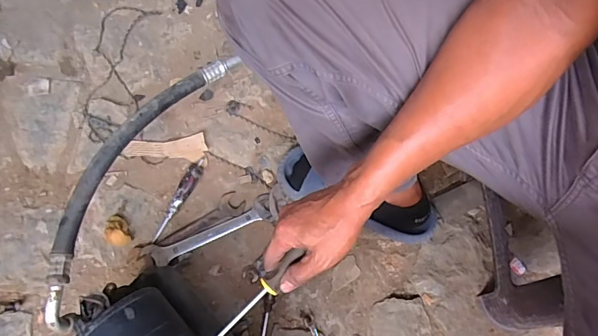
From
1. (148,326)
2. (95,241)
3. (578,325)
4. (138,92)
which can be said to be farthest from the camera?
(138,92)

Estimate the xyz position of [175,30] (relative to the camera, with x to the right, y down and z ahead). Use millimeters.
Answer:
(-264, -293, 900)

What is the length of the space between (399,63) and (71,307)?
678 millimetres

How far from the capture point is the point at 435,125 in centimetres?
38.7

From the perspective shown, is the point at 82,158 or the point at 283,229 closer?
the point at 283,229

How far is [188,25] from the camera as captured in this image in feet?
2.98

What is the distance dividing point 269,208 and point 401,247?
25.4cm

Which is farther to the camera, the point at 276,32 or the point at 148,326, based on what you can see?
the point at 148,326

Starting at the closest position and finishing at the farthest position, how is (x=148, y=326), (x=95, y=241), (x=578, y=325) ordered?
(x=578, y=325), (x=148, y=326), (x=95, y=241)

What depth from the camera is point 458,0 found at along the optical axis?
0.40 m

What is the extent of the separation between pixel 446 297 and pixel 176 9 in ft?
2.61

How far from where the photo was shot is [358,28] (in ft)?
1.34

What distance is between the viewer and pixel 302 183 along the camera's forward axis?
742mm

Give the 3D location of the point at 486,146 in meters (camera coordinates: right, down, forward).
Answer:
(0.194, -0.023, 0.437)

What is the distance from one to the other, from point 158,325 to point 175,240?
11.66 inches

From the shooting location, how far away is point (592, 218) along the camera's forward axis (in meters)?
0.37

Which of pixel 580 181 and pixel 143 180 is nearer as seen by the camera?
pixel 580 181

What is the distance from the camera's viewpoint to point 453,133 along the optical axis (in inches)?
15.21

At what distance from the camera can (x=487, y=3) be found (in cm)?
35.1

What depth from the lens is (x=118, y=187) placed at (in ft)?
2.62

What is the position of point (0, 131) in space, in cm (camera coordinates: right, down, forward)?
(-58.1, -7.2, 82.3)

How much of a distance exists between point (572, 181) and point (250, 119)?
59.5cm

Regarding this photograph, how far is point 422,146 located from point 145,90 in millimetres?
646
